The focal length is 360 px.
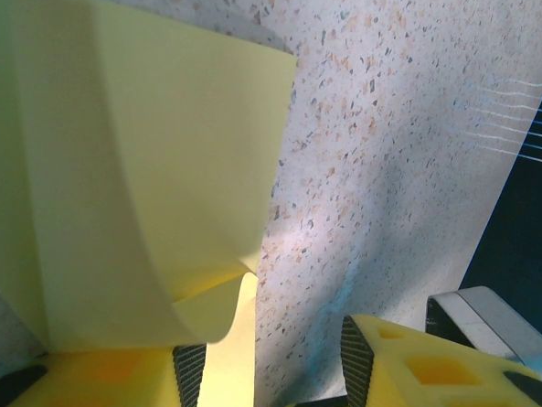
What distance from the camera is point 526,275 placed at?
55.1 centimetres

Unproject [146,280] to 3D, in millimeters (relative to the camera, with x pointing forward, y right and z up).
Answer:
(71, -25, -15)

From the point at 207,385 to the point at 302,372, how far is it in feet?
0.269

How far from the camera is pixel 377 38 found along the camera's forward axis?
11.3cm

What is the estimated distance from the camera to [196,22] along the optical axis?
6.5cm

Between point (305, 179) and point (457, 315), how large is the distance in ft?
0.237

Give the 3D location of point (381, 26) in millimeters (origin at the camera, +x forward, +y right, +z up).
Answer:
(113, 35, 56)

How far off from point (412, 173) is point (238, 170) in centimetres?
13.2

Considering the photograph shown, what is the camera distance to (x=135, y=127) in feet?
0.200

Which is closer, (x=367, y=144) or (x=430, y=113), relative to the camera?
(x=367, y=144)

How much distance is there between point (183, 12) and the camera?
0.204 ft

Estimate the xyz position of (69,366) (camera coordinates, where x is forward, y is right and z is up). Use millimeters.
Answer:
(63, -36, -29)

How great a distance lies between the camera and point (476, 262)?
58.5cm

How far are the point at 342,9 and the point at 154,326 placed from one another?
9.2cm

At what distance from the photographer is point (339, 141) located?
119 millimetres

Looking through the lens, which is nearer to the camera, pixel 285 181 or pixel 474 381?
pixel 474 381

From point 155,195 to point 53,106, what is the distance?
2.4 cm

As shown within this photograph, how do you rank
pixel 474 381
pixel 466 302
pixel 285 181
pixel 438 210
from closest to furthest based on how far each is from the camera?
1. pixel 474 381
2. pixel 285 181
3. pixel 466 302
4. pixel 438 210

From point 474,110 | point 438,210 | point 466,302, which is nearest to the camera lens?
point 466,302

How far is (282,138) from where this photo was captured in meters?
0.096

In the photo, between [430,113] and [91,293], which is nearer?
[91,293]

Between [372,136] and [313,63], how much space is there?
5.2 centimetres

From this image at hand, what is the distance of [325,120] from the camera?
0.356ft
